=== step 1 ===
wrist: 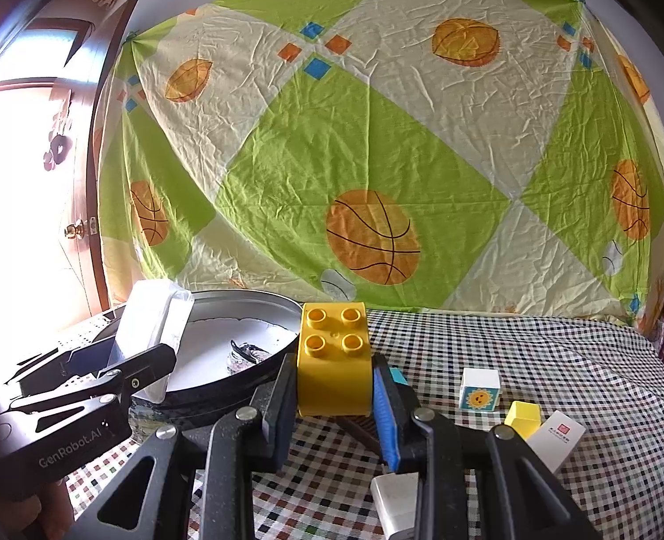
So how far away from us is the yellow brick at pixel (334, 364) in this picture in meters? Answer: 0.107
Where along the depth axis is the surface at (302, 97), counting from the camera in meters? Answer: 0.398
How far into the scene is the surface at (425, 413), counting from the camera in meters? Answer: 0.073
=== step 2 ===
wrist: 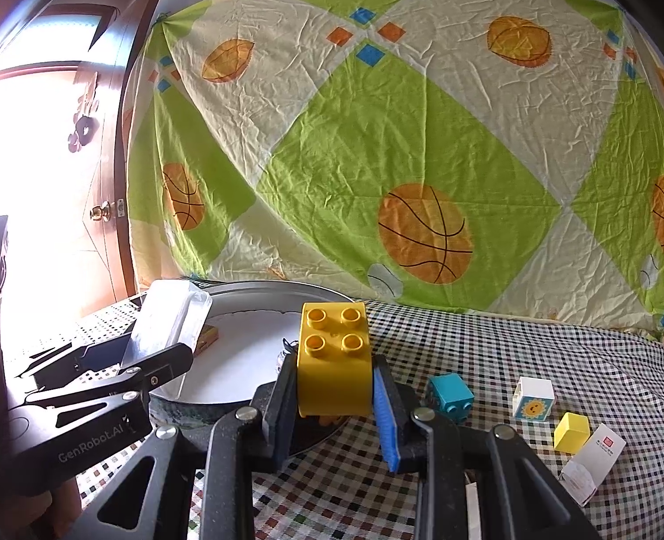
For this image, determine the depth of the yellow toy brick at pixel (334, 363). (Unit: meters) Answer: 0.107
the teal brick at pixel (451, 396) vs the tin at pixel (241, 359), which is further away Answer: tin
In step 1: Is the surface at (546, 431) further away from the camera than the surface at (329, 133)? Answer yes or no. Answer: No.
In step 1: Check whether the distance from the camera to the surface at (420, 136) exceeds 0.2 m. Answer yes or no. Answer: Yes.
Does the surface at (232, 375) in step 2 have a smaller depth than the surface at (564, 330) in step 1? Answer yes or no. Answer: Yes.
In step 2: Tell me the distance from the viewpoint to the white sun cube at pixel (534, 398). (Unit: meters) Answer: 0.179
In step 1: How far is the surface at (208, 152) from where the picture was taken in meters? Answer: 0.462
